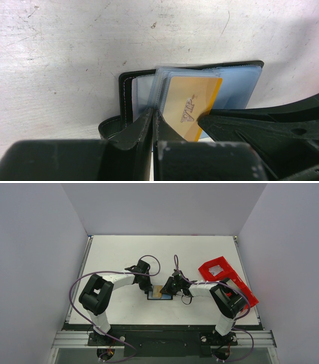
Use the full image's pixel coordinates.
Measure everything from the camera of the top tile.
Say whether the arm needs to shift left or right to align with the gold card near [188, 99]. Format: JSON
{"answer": "right"}
